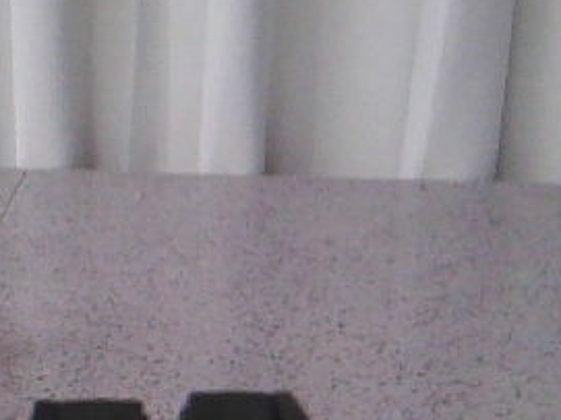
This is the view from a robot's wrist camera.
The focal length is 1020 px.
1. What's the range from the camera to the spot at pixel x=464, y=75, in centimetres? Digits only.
70.3
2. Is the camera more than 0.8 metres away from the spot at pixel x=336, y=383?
Nope.
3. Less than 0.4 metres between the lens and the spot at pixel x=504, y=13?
Nope.
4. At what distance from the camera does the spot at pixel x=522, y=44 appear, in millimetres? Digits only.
709
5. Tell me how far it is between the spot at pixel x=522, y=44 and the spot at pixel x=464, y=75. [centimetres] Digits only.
4.4
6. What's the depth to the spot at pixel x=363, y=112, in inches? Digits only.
28.4
